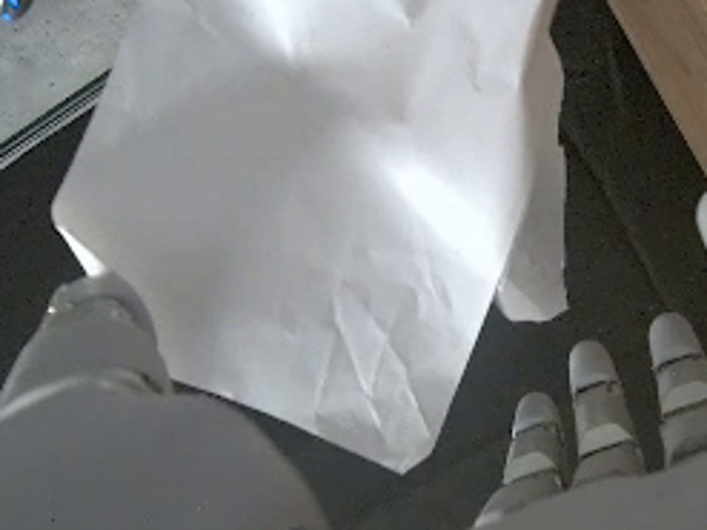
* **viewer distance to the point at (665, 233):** 54.6 centimeters
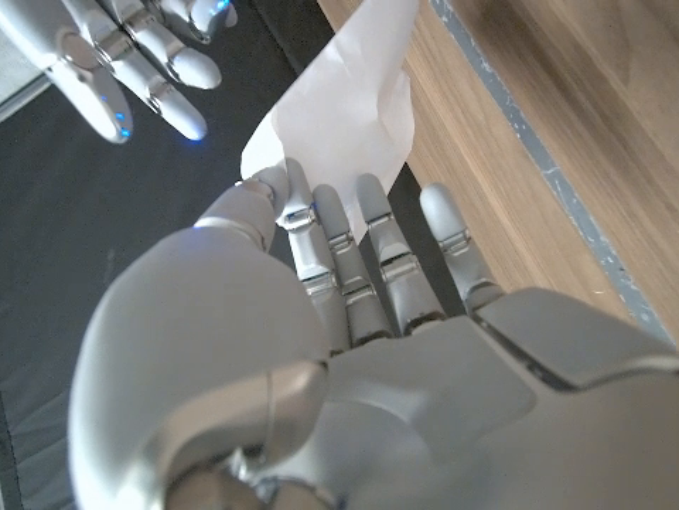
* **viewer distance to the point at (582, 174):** 22.5 centimeters
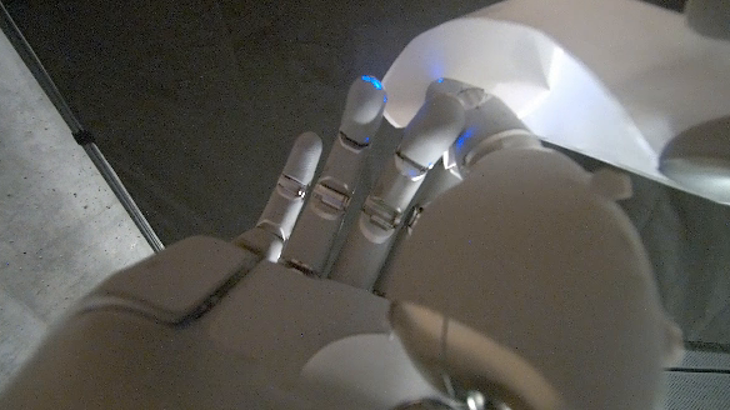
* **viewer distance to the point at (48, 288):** 59.1 centimeters
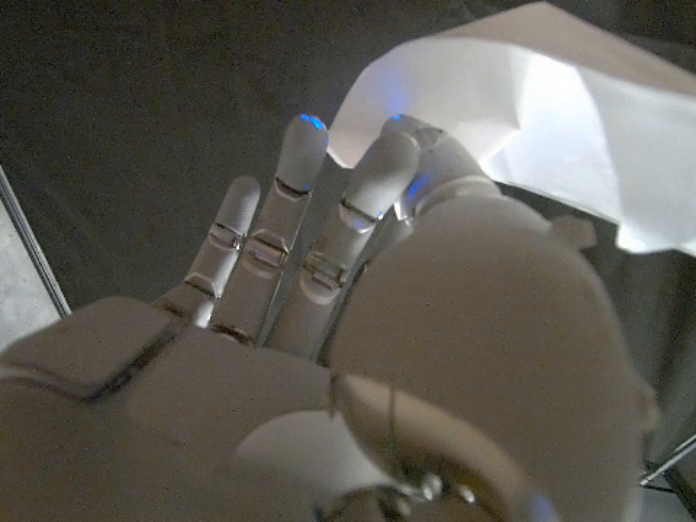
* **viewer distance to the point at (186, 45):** 43.3 centimeters
